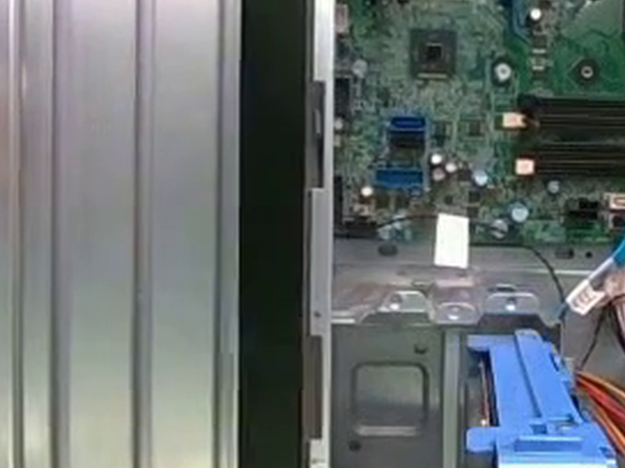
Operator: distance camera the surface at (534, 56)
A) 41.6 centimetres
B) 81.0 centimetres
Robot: A) 41.6 centimetres
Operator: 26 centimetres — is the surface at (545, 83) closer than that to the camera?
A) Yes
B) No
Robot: B) No
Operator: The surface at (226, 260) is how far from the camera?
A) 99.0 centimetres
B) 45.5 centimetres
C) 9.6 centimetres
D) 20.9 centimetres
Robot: B) 45.5 centimetres
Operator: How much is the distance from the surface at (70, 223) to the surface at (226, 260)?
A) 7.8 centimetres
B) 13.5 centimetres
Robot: A) 7.8 centimetres
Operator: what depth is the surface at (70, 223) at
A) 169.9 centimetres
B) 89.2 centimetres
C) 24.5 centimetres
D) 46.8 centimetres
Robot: D) 46.8 centimetres
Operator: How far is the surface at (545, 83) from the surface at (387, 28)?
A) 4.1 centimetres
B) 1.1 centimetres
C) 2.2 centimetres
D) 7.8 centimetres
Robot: D) 7.8 centimetres
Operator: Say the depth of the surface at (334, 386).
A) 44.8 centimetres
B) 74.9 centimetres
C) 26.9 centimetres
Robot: A) 44.8 centimetres
